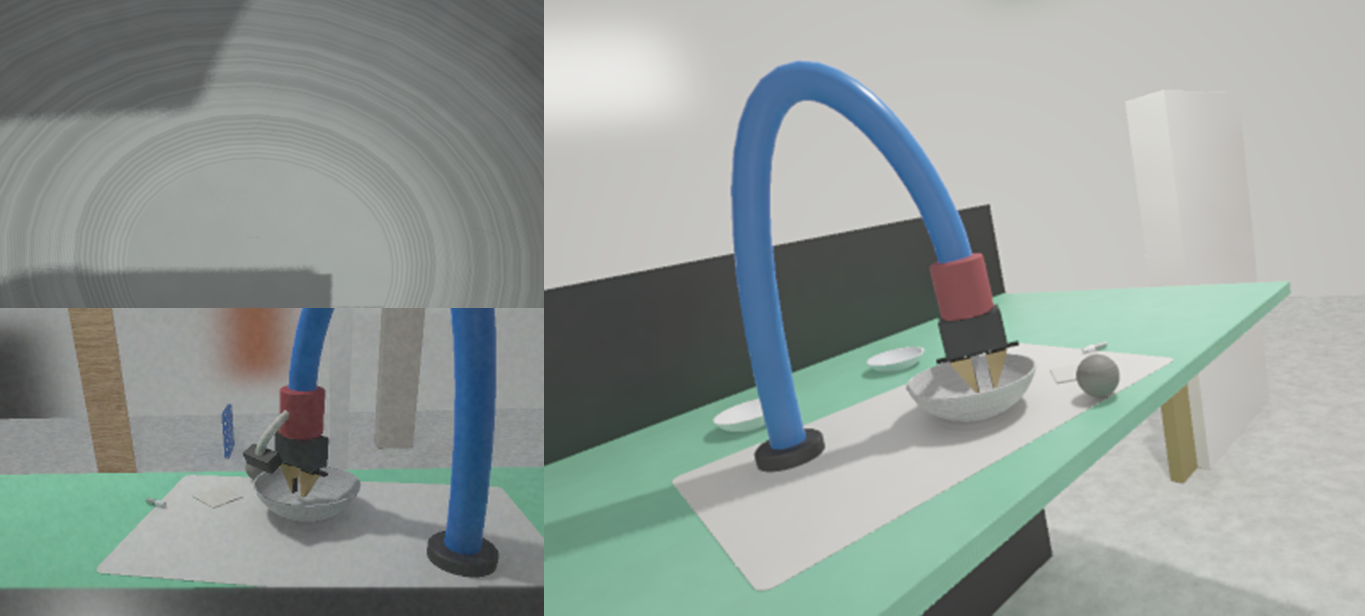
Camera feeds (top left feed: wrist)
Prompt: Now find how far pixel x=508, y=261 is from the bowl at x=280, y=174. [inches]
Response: It's about 2.4 in.

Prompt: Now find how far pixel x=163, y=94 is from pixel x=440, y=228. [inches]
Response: It's about 3.0 in.

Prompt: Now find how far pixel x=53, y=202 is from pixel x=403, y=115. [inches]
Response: It's about 3.4 in.

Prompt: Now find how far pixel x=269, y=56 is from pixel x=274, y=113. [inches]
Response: It's about 0.7 in.

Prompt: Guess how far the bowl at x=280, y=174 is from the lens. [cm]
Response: Maybe 10.9 cm.

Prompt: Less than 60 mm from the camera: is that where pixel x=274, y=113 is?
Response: No

